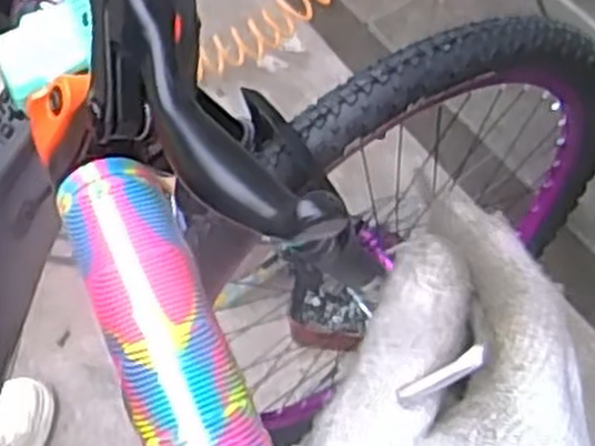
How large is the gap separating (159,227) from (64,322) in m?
1.11

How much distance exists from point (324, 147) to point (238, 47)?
0.86 meters

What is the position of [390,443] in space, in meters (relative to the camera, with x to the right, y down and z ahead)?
(0.027, 0.063, 0.248)

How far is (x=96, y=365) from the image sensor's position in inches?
49.71

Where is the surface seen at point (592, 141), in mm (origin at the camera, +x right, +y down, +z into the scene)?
(357, -99, 1025)

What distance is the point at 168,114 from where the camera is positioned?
0.22 metres

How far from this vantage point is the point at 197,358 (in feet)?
0.77

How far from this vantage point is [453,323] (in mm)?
261

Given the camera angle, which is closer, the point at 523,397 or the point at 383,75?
the point at 523,397

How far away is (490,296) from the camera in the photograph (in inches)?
10.49

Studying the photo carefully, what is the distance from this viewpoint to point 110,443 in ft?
4.13

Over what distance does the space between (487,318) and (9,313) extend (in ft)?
1.43

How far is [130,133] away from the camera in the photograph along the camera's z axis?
0.834 feet

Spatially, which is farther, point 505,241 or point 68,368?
point 68,368

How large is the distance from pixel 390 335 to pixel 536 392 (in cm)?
4.5

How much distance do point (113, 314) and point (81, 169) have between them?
50 millimetres

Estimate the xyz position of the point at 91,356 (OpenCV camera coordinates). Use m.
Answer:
(-0.303, 0.197, 1.274)

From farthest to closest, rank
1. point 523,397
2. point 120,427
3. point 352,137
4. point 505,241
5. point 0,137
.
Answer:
1. point 120,427
2. point 352,137
3. point 0,137
4. point 505,241
5. point 523,397

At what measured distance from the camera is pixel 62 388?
4.175 feet

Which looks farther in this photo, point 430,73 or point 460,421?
point 430,73

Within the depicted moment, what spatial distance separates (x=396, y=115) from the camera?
2.361 feet

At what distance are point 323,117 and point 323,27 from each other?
2.681 feet

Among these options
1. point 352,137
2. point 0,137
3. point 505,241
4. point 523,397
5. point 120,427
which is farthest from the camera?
point 120,427
